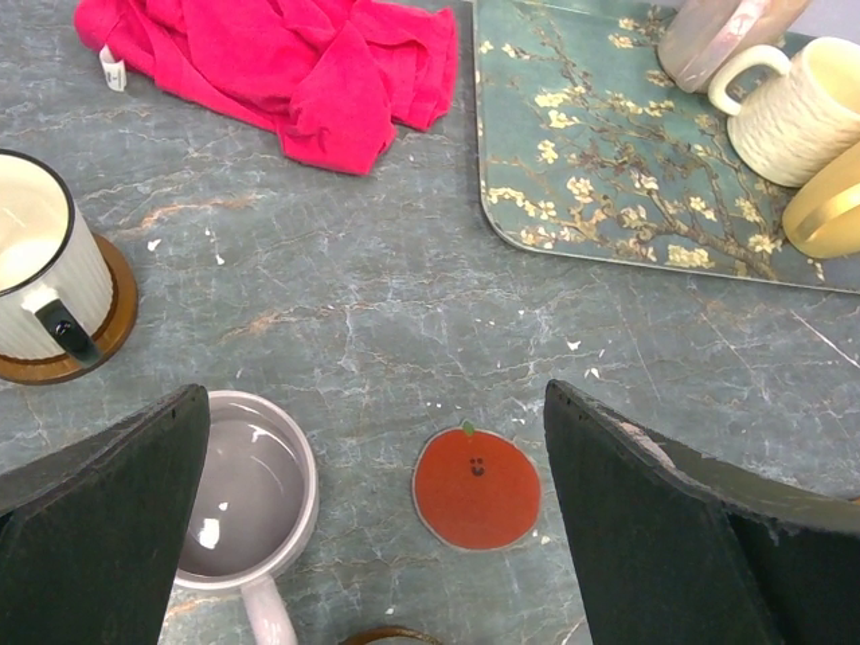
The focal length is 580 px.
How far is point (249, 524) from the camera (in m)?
0.345
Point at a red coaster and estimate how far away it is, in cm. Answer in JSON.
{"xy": [477, 489], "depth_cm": 38.1}
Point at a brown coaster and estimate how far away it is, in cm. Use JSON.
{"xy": [53, 370], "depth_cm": 35.1}
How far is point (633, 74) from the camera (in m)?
0.554
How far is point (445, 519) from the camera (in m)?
0.370
